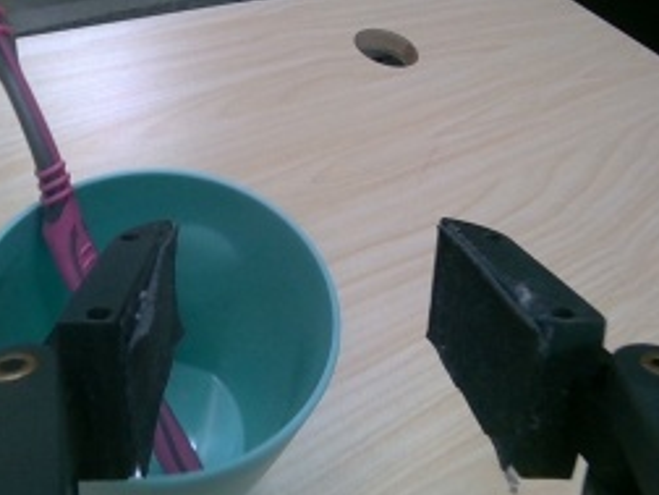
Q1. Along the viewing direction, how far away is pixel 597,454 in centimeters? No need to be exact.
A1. 7 cm

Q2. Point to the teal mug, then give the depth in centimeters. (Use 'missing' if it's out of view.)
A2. 220,294, 19 cm

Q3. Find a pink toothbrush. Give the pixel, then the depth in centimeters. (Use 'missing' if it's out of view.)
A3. 30,121, 13 cm

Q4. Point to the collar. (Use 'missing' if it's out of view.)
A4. missing

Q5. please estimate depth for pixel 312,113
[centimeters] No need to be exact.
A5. 36 cm

